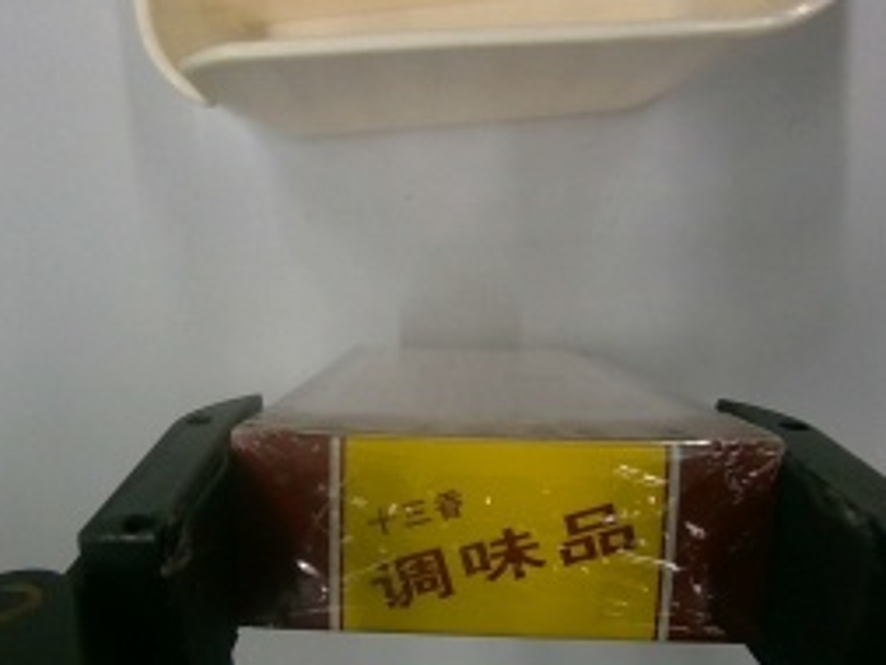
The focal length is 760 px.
(1) Please state how far the cream plastic tray near (323, 64) has to travel left/right, up/down and forward/back, in directions relative to the camera, to get to the yellow label near (506, 533). I need it in cm. Use signs: + is right and up and forward. Return JSON.
Solution: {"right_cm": 3, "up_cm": -8, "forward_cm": -6}
(2) Is the 4.8 centimeters finger gap too small to fit the yellow label? Return JSON.
Solution: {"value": false}
(3) Is the cream plastic tray near (323, 64) at a smaller or larger distance from the camera than the box near (485, 491)? Say closer or farther. Return JSON.
Solution: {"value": "farther"}
(4) From the camera's view, to reach the box near (485, 491), which way must the cream plastic tray near (323, 64) travel horizontally? Return JSON.
Solution: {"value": "right"}
